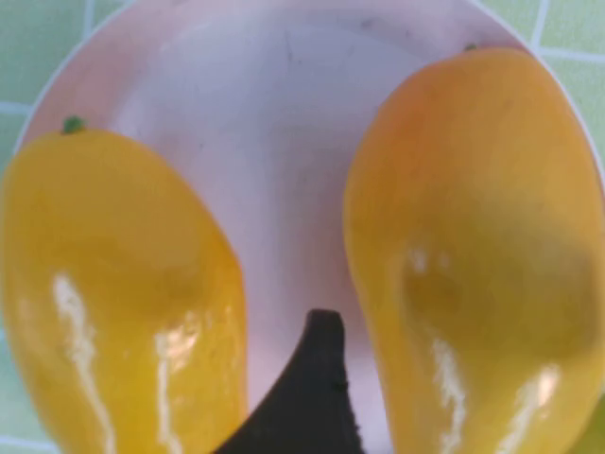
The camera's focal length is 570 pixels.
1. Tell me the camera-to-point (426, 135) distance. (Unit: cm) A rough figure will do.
14
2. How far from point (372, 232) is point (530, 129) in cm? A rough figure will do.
5
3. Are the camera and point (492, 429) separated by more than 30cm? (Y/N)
N.
